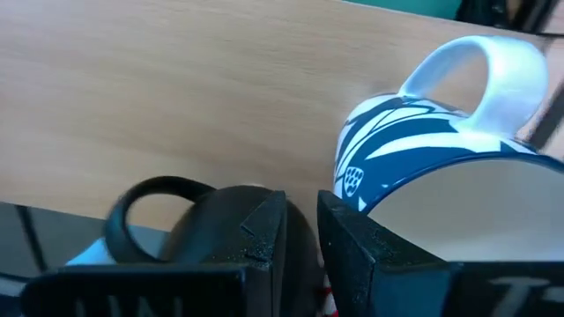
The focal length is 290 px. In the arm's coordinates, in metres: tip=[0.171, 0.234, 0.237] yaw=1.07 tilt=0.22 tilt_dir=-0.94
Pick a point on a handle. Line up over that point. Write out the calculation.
Handle: pixel (126, 251)
Going straight down, the gripper lands at: (311, 109)
Error right in the picture ≈ -0.085 m
Error up in the picture ≈ -0.039 m
Picture right, in the arm's axes = (cos(yaw), sin(yaw)) = (cos(1.07), sin(1.07)) = (0.480, 0.877)
Picture up, in the arm's axes = (-sin(yaw), cos(yaw)) = (-0.877, 0.480)
Move = error right × picture right + error up × picture up = -0.085 × (0.480, 0.877) + (-0.039) × (-0.877, 0.480) = (-0.007, -0.093) m
New position = tip + move = (0.171, 0.234) + (-0.007, -0.093) = (0.164, 0.141) m
Distance to move = √((-0.007)² + (-0.093)²) = 0.093 m
Lined up before the move (within 0.02 m)? 0.093 ≥ 0.02, so no
